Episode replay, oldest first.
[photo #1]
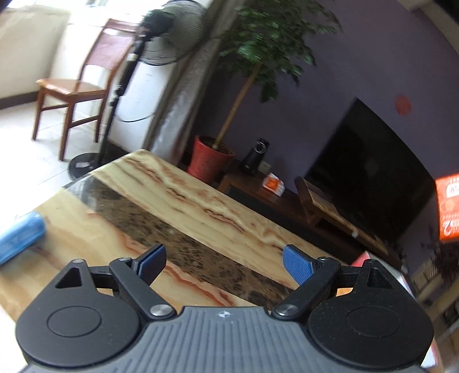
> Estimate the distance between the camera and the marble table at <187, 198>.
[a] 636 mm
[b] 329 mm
a
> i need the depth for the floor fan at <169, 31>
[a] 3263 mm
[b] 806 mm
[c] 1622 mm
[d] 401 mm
b
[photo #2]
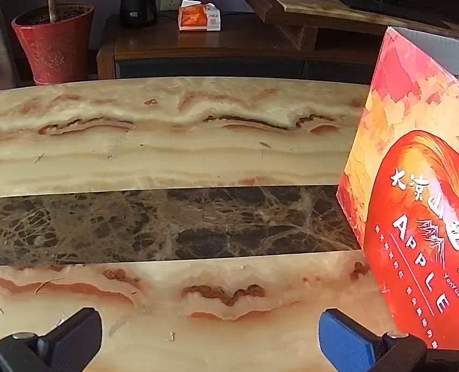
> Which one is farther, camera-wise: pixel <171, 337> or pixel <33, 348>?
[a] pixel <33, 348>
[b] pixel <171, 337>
b
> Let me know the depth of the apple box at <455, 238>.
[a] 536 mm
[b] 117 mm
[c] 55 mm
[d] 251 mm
d
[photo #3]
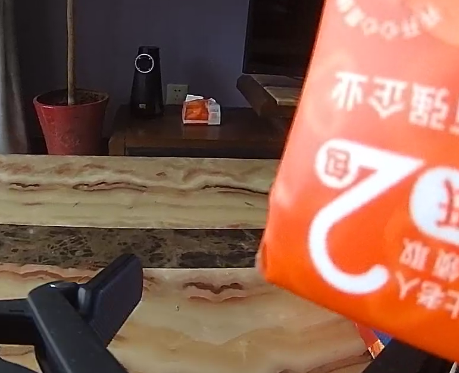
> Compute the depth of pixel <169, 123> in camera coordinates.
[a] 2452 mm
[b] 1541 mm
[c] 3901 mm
b
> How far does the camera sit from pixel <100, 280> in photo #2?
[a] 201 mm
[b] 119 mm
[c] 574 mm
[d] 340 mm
d
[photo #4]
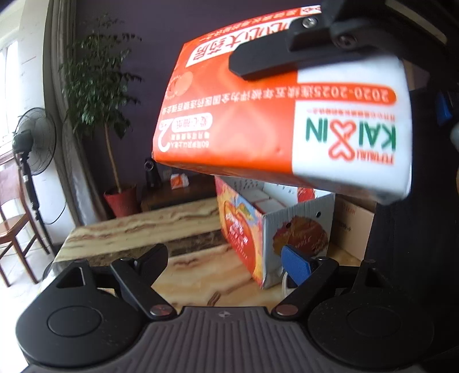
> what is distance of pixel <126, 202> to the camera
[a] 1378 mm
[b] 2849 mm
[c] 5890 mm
a
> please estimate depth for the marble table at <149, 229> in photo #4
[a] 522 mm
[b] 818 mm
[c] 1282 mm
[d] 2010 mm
b
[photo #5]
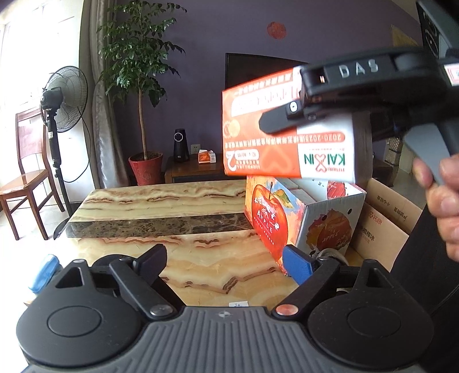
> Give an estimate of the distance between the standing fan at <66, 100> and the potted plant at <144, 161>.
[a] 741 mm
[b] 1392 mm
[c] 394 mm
a
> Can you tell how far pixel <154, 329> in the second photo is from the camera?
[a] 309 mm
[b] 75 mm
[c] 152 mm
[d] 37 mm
a
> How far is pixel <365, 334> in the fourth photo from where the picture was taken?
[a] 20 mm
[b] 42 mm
b
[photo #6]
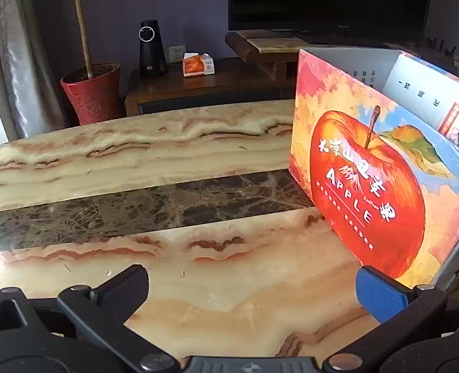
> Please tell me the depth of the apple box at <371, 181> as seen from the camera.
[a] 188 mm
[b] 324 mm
b
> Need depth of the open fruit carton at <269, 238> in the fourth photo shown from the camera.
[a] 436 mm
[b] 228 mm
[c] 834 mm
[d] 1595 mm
a
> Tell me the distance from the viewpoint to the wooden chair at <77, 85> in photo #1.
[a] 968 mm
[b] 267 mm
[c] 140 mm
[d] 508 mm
a
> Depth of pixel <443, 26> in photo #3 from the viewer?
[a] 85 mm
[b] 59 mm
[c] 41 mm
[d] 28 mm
c
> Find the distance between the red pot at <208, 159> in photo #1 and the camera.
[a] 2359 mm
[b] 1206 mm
b
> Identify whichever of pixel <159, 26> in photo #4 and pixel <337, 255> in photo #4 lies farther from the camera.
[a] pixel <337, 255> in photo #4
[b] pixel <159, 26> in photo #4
b
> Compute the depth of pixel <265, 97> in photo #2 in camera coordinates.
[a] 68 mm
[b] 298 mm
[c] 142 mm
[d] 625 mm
d
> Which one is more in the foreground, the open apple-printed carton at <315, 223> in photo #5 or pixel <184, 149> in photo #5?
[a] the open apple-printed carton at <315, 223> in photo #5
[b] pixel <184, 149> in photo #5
a
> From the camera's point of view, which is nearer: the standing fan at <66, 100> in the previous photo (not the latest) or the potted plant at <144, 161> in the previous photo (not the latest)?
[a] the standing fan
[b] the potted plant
a
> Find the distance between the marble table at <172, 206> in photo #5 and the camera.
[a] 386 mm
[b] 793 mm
b
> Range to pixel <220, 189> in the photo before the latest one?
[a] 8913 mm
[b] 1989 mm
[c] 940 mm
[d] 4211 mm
c
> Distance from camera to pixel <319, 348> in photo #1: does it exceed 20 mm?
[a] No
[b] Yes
b
